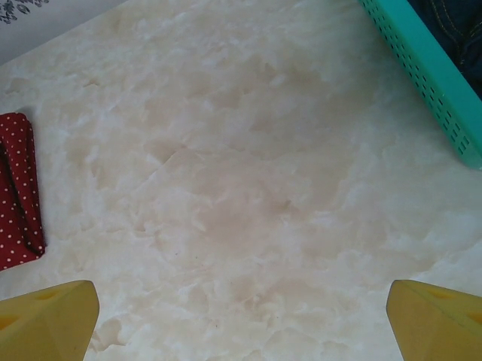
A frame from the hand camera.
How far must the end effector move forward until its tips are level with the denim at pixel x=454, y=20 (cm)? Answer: 19.7 centimeters.
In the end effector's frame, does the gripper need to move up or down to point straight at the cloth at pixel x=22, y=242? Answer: Down.
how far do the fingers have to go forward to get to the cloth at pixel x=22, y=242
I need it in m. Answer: 0.210 meters.
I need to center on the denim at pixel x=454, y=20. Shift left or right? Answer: Right.
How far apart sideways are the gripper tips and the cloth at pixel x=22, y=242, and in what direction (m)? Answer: 0.254 meters left.
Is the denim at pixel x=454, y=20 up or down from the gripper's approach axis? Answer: Up.
